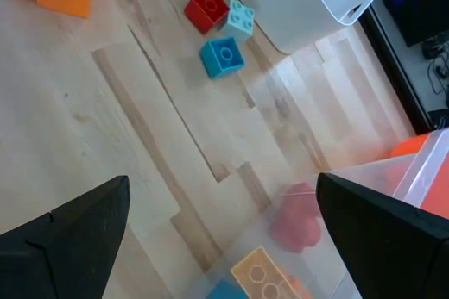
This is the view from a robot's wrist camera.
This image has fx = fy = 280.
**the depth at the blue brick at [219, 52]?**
0.270 metres.

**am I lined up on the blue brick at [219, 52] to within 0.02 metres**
No.

